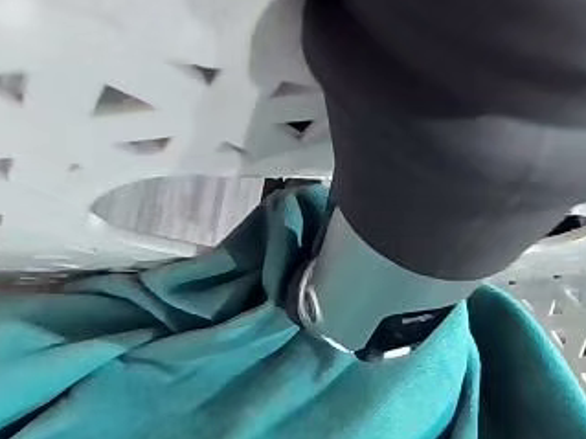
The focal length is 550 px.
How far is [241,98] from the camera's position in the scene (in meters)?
0.087

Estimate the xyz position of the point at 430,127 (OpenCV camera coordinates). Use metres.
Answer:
(0.016, -0.011, 0.064)

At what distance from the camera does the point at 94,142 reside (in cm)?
9.6

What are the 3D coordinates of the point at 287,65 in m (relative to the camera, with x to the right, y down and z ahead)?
(-0.001, -0.023, 0.081)

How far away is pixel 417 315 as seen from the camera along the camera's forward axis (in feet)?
0.339

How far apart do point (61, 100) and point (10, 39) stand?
0.013 metres

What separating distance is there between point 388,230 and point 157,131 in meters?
0.042

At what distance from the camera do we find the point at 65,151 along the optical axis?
9.8 cm

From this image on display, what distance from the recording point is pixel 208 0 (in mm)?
69

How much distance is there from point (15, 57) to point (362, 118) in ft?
0.174

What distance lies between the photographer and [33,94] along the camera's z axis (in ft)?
0.295

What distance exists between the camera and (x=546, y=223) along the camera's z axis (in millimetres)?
80

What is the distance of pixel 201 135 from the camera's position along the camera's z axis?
0.092 m

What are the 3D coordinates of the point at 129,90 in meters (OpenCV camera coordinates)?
(-0.026, -0.021, 0.088)

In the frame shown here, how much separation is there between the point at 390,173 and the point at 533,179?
18mm

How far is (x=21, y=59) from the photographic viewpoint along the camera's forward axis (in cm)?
8.4
